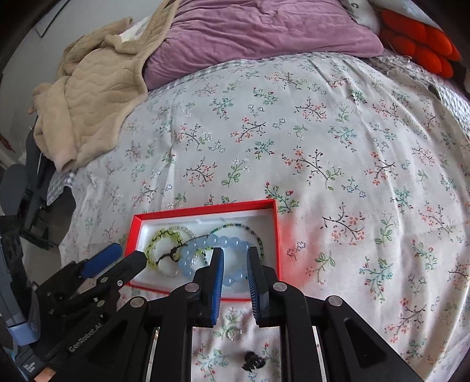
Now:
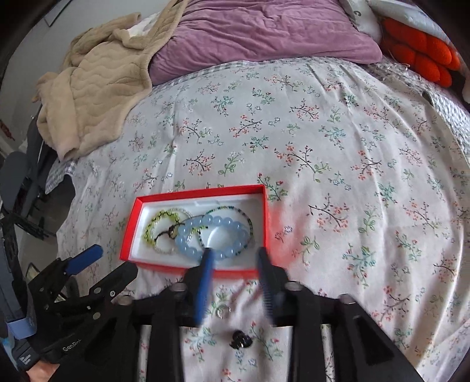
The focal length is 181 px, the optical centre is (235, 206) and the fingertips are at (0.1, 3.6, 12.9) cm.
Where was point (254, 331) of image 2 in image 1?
[267, 352]
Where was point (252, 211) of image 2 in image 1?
[262, 228]
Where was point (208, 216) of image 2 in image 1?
[213, 236]
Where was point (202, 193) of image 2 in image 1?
[205, 210]
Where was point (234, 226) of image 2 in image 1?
[243, 247]
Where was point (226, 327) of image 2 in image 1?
[237, 349]
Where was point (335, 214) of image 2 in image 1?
[351, 226]
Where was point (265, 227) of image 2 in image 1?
[276, 244]
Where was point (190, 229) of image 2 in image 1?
[194, 250]
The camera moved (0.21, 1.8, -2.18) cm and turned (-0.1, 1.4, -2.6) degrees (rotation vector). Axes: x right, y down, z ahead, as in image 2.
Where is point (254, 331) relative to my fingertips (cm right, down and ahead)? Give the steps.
In image 1: (267, 352)
Lens distortion: too large to triangulate
Depth: about 17.0 cm
Right of the camera: about 2.2 cm
Down from the camera: about 14.2 cm
Offset = (right, down, depth) - fingertips = (2.2, 14.2, 17.0) - (0.1, 3.6, 12.9) = (2.1, 10.6, 4.1) cm
Between the fingers? no
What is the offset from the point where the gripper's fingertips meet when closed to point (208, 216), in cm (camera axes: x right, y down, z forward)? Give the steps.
In image 1: (213, 236)
Lens distortion: small
With the camera's turn undone = (213, 236) rotated by (0.1, -1.4, 2.6) degrees = (207, 235)
Disparity in y = 235 - 216 = 19 px
Pixels from centre = 235 - 206 = 29 px
Depth = (focal length * move down - pixels from centre * move ahead) / disparity = (181 * 1.8 - 29 * (-2.18)) / 19 = (325.8 - (-63.22)) / 19 = 389.02 / 19 = 20.5 cm
Right of the camera = (x - centre x) * depth / focal length = (208 - 235) * 20.5 / 181 = -3.1 cm
Down from the camera = (y - centre y) * depth / focal length = (216 - 206) * 20.5 / 181 = 1.1 cm
Offset = (right, down, depth) - fingertips = (-3.1, 1.1, 20.5) - (0.1, 3.6, 12.9) = (-3.2, -2.5, 7.6) cm
Between the fingers? no
